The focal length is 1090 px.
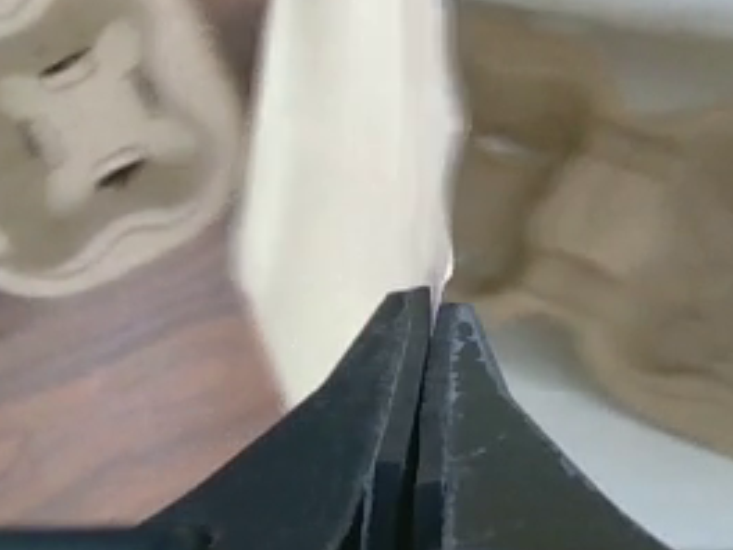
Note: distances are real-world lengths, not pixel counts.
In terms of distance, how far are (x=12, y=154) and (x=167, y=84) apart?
6.4cm

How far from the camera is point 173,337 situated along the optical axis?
1.502ft

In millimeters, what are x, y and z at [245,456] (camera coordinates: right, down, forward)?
(-10, 15, 92)

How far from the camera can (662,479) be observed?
0.320 metres

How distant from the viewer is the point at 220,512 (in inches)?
3.14

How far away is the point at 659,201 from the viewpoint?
13.46 inches

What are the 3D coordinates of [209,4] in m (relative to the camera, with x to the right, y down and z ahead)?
(-0.062, -0.107, 0.427)

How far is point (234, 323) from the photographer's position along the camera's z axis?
457mm

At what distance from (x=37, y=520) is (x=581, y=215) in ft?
0.872

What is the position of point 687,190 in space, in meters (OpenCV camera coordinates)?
(0.103, -0.027, 0.341)

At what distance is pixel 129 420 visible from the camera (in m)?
0.464

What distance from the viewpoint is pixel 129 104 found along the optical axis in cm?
40.3

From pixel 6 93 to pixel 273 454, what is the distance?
346 mm

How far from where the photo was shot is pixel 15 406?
1.509 ft

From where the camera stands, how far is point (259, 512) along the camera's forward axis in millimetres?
80

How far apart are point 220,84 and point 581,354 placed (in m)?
0.150
